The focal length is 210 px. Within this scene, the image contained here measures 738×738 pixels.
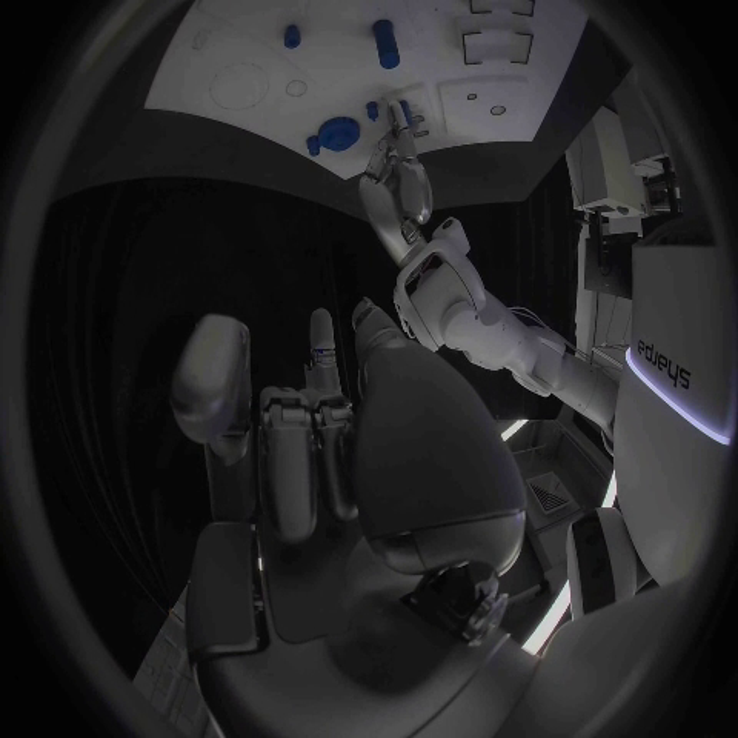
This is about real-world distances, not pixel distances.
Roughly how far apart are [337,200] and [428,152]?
289 millimetres

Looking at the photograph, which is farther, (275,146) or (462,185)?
(462,185)

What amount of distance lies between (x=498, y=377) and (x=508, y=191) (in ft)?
3.233

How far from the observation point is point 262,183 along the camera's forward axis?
0.325 metres

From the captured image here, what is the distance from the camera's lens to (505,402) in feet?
4.006

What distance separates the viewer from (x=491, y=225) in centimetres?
99.5

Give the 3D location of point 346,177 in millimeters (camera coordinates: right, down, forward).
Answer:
(-39, -336, 382)

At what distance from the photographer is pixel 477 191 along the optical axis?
0.478m

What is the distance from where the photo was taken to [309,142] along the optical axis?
0.232 metres

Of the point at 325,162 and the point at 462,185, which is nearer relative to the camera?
the point at 325,162

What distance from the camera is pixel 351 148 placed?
10.97 inches

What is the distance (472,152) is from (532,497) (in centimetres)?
301.7

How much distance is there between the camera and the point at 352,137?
23.1cm

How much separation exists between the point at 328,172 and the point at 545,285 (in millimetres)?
1420

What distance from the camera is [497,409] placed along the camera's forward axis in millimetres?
1247

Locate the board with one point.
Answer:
[232, 79]

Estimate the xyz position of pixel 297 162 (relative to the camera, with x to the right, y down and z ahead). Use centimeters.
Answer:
(-12.1, -29.8, 29.1)

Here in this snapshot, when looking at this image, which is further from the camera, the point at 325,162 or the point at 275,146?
the point at 325,162
